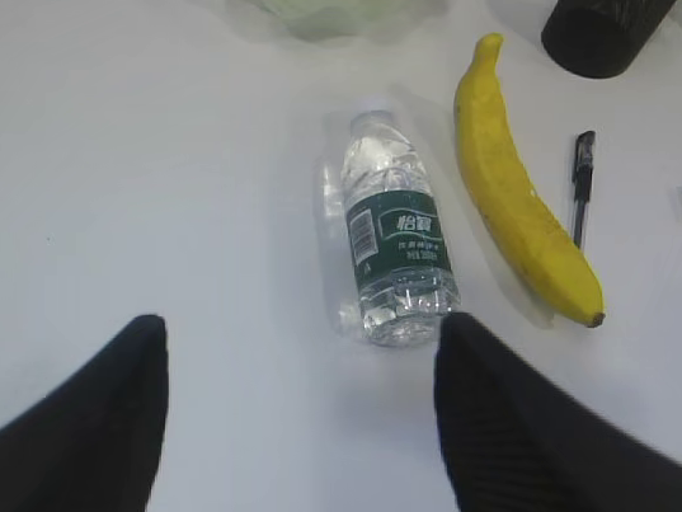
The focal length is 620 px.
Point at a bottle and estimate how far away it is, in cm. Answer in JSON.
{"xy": [407, 285], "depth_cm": 35.8}
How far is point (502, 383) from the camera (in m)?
0.091
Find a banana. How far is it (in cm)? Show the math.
Pixel: (539, 249)
Opposite edges: (468, 70), (564, 314)
Size in the image = √((564 − 468)² + (314 − 70)²) = 262 px
Physical size ≈ 17.6 cm
Distance = focal length × physical size / size in the image = 620 × 17.6 / 262 = 41.6 cm
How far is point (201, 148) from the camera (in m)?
0.468
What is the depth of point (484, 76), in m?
0.433
